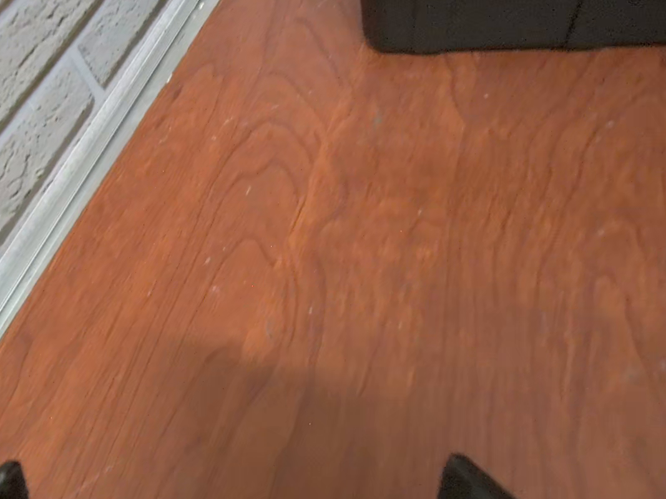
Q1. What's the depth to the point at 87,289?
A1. 20.7cm or so.

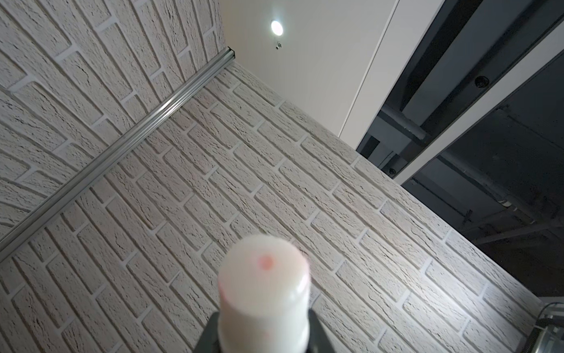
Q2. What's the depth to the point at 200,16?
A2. 67.1cm or so.

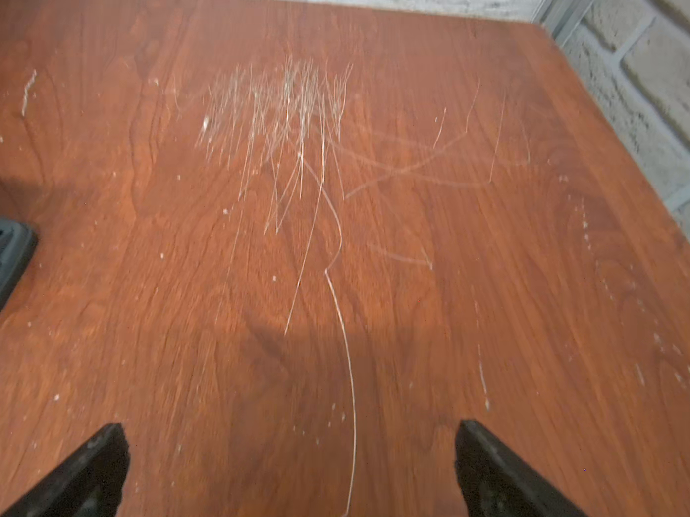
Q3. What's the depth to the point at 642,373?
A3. 20.9cm or so.

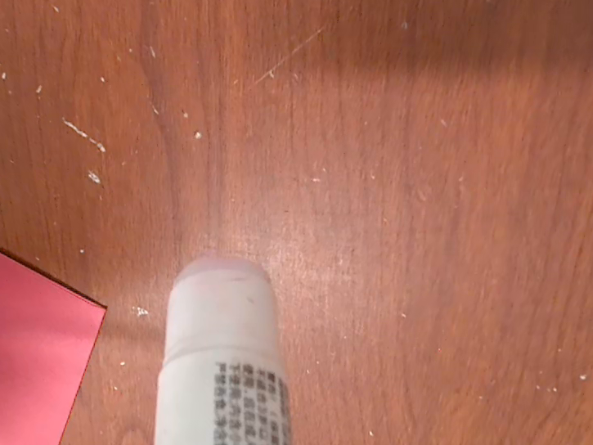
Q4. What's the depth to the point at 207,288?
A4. 10.3cm or so.

